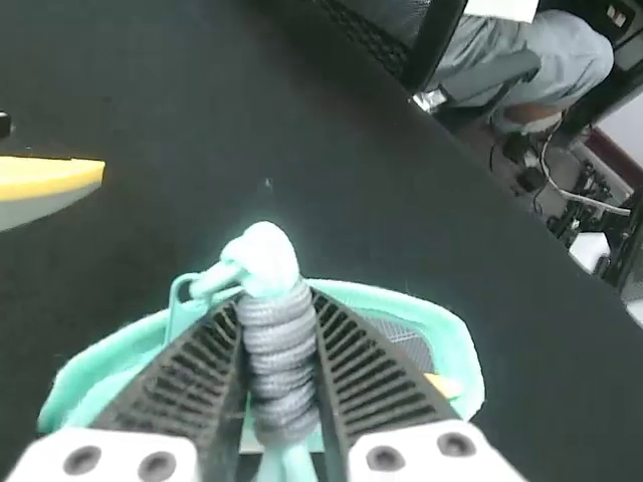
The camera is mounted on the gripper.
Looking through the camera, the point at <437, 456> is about 7.6 cm away.
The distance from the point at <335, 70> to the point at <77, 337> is 32.5 cm.
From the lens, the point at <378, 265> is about 38.3 cm away.
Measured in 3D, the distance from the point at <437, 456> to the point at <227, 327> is 5.8 cm.
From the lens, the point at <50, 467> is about 7.1 cm away.
